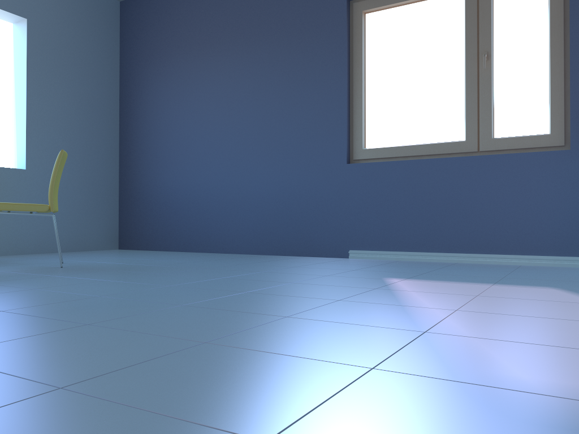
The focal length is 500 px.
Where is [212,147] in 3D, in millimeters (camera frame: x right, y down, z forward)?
(-683, -618, 4436)

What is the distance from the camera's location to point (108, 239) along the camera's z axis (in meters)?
4.91

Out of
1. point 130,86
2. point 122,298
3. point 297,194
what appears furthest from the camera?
point 130,86

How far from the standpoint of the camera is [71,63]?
4574mm

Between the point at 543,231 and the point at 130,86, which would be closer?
the point at 543,231

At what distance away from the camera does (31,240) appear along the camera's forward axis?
167 inches

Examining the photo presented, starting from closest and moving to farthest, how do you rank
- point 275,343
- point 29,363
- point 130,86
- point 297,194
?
point 29,363
point 275,343
point 297,194
point 130,86

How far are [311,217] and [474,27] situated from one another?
5.76 ft

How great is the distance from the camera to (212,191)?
14.5 feet

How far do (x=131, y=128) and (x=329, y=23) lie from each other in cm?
225

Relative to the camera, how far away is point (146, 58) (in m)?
4.86

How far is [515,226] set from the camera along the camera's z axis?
10.5 feet

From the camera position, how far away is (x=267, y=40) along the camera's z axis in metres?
4.16

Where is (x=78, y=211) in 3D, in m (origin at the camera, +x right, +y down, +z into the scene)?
(-1.95, -0.05, 4.63)

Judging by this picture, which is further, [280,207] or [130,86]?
[130,86]

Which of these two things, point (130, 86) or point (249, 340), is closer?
point (249, 340)

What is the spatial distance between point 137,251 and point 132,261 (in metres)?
1.22

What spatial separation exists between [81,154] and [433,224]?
10.6 feet

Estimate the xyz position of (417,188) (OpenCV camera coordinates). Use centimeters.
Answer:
(90, -20, 351)

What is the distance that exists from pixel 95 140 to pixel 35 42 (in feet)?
3.18

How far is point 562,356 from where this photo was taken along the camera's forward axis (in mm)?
991

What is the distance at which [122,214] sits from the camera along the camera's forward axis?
4998mm

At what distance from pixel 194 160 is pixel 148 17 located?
154 centimetres
